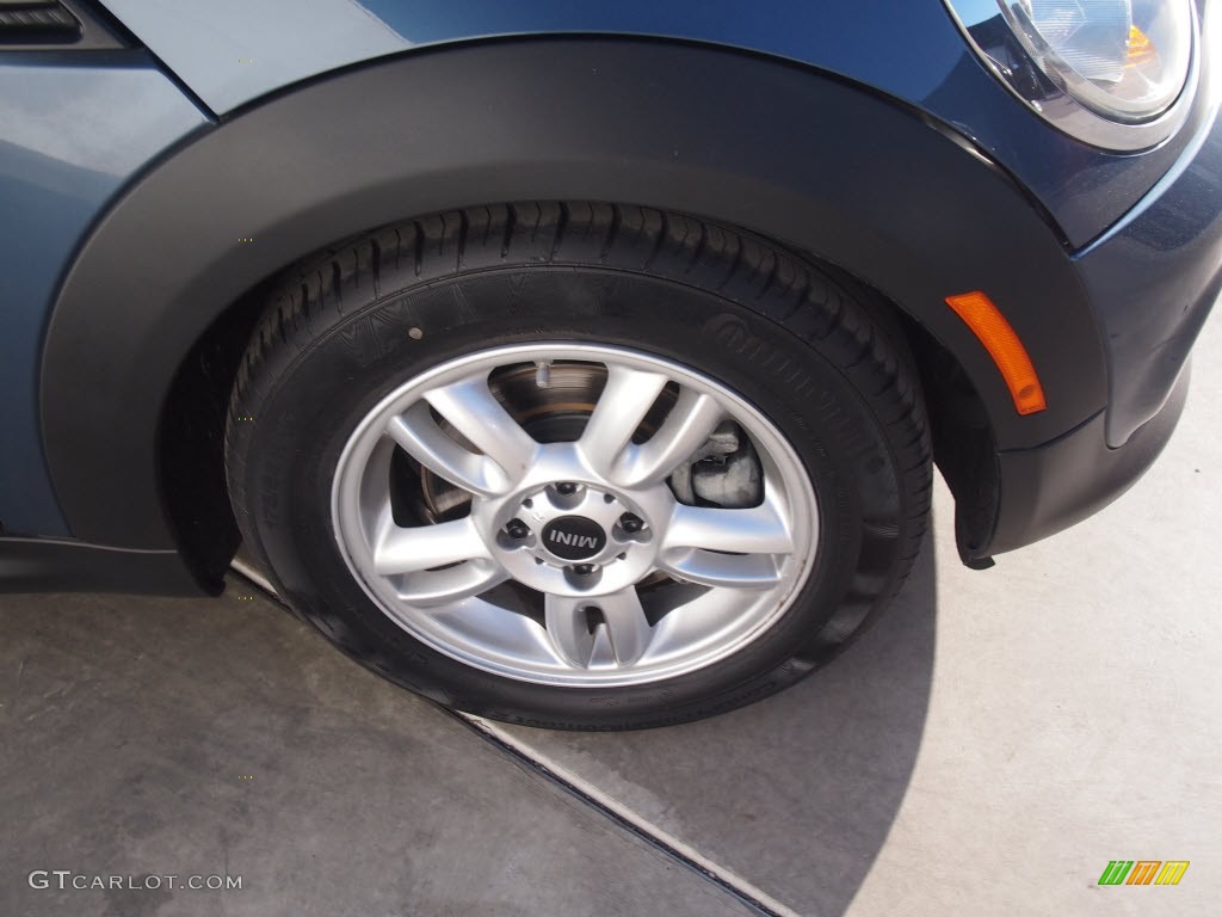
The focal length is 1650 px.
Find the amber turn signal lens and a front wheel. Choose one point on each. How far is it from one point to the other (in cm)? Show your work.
Amber turn signal lens: pixel (1003, 349), depth ≈ 134.8 cm
Front wheel: pixel (579, 463), depth ≈ 144.4 cm
Offset in the image plane ≈ 36.0 cm
Depth offset = 144.4 - 134.8 = 9.6 cm
Straight-line distance = sqrt(offset in the image plane^2 + depth offset^2) = sqrt(36.0^2 + 9.6^2) = 37.3 cm
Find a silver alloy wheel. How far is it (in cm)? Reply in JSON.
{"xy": [573, 523], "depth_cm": 148.1}
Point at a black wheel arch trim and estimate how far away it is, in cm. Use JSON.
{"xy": [539, 149], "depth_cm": 125.9}
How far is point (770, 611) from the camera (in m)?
1.552
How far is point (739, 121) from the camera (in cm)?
124.7
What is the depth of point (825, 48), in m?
1.232
